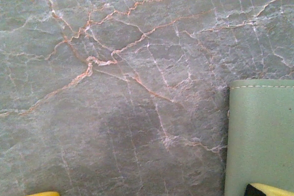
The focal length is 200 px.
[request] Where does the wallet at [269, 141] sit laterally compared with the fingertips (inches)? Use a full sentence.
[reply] The off-center distance of the wallet at [269, 141] from the gripper centerline is 2.1 inches to the right.
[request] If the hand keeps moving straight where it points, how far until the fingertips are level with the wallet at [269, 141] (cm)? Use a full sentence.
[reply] Looking down the gripper's axis, the fingertips are behind the wallet at [269, 141] by 0.9 centimetres.
